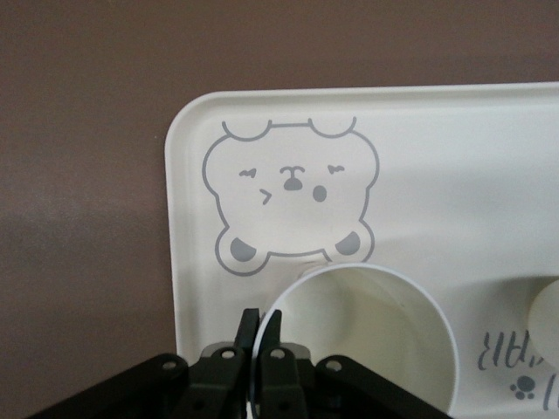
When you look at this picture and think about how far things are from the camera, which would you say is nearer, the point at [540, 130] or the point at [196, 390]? The point at [196, 390].
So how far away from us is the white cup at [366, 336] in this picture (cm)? 19.5 cm.
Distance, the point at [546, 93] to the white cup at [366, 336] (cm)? 18.2 cm.
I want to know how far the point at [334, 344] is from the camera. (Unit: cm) 20.1 cm.
